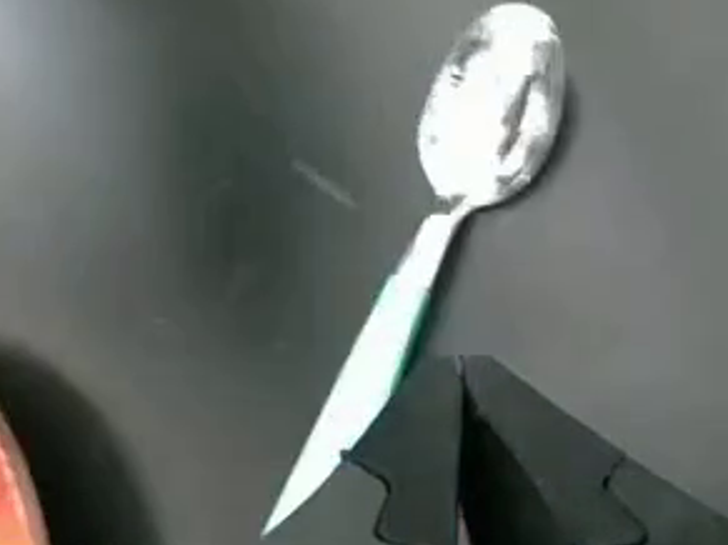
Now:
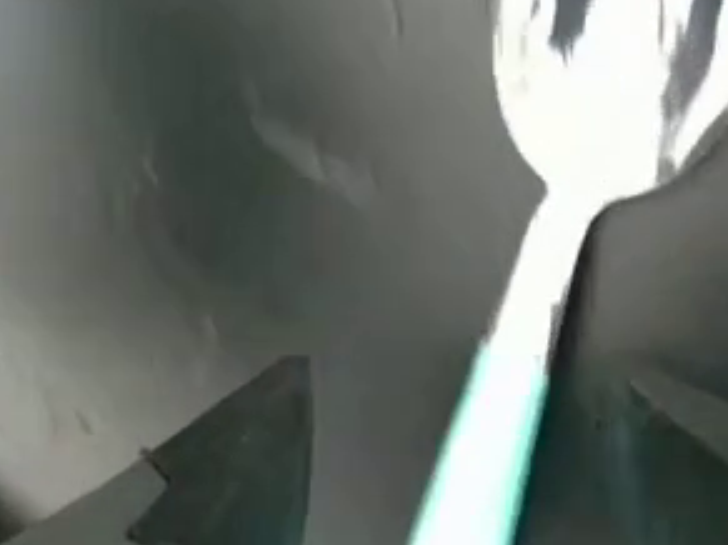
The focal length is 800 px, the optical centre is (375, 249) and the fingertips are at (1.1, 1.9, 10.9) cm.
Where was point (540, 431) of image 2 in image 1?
[418, 331]
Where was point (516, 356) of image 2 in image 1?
[411, 287]
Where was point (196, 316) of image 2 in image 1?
[231, 268]
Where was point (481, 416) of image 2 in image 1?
[385, 313]
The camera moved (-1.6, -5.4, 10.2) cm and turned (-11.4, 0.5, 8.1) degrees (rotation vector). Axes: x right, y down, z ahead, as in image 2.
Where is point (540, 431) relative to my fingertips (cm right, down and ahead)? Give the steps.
In image 1: (418, 331)
Lens distortion: small
With the camera's turn undone = (418, 331) rotated by (11.4, -0.5, -8.1) degrees = (411, 165)
Shift in y = 165 - 431 = -266 px
Pixels from centre = 165 - 249 = -84 px
Depth = (focal length * move down - pixels from centre * move ahead) / shift = (800 * (-5.4) - (-84) * 10.2) / (-266) = (-4320 - (-856.8)) / (-266) = -3463.2 / (-266) = 13.0 cm
Right of the camera = (x - centre x) * depth / focal length = (540 - 375) * 13.0 / 800 = 2.7 cm
Down from the camera = (y - centre y) * depth / focal length = (431 - 249) * 13.0 / 800 = 3.0 cm
From the fingertips = (right, down, depth) - fingertips = (2.7, 3.0, 13.0) - (1.1, 1.9, 10.9) = (1.6, 1.1, 2.1) cm
Between the fingers? no
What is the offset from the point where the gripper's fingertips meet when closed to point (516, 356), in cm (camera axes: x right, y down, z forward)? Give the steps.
In image 1: (411, 287)
Lens distortion: small
With the camera's turn undone = (411, 287) rotated by (11.4, -0.5, -8.1) degrees = (398, 122)
Shift in y = 122 - 356 = -234 px
Pixels from centre = 122 - 249 = -127 px
Depth = (focal length * move down - pixels from centre * move ahead) / shift = (800 * (-5.4) - (-127) * 10.2) / (-234) = (-4320 - (-1295.4)) / (-234) = -3024.6 / (-234) = 12.9 cm
Right of the camera = (x - centre x) * depth / focal length = (516 - 375) * 12.9 / 800 = 2.3 cm
Down from the camera = (y - centre y) * depth / focal length = (356 - 249) * 12.9 / 800 = 1.7 cm
From the fingertips = (right, down, depth) - fingertips = (2.3, 1.7, 12.9) - (1.1, 1.9, 10.9) = (1.2, -0.2, 2.0) cm
Between the fingers? no
